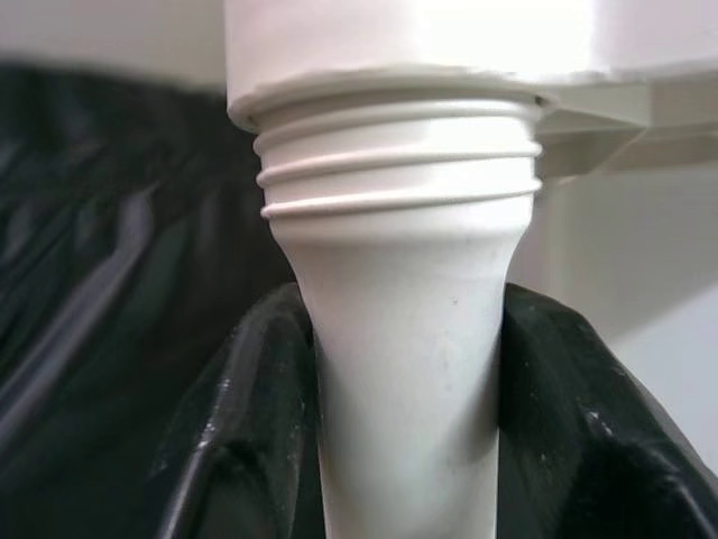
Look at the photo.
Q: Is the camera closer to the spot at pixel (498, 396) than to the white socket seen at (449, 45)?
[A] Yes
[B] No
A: [B]
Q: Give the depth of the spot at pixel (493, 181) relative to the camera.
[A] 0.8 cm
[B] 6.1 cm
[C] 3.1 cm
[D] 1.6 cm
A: [B]
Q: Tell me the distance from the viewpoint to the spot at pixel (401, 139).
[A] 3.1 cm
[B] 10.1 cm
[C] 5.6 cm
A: [C]
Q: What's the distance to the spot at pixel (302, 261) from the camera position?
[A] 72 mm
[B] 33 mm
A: [A]
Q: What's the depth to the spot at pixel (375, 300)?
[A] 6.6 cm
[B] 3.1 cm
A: [A]
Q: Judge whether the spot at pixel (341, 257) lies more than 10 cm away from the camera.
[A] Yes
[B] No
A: [B]
